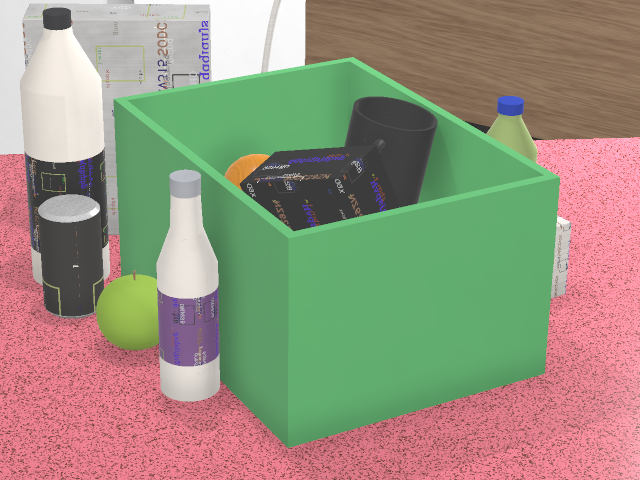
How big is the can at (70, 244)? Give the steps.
True span ~ 13.3 cm
Opposite edges: (68, 195), (74, 318)
Span in pixels = sqrt((74 - 68)**2 + (318 - 195)**2) = 123 px
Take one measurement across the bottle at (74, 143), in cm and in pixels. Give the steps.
True span ~ 8.7 cm
Opposite edges: (24, 147), (103, 142)
Span in pixels = sqrt((103 - 24)**2 + (147 - 142)**2) = 79 px
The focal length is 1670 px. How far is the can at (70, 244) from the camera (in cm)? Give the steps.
Depth = focal length * true span / span in pixels = 1670 * 13.3 / 123 = 180.6 cm
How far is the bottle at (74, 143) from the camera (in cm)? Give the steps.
Depth = focal length * true span / span in pixels = 1670 * 8.7 / 79 = 183.9 cm
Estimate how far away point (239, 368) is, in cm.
164.8
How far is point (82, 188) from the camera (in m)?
1.83
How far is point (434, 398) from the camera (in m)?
1.65
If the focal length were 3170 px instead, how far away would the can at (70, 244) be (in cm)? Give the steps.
Depth = focal length * true span / span in pixels = 3170 * 13.3 / 123 = 342.8 cm
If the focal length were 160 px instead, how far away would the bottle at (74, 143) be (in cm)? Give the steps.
Depth = focal length * true span / span in pixels = 160 * 8.7 / 79 = 17.6 cm
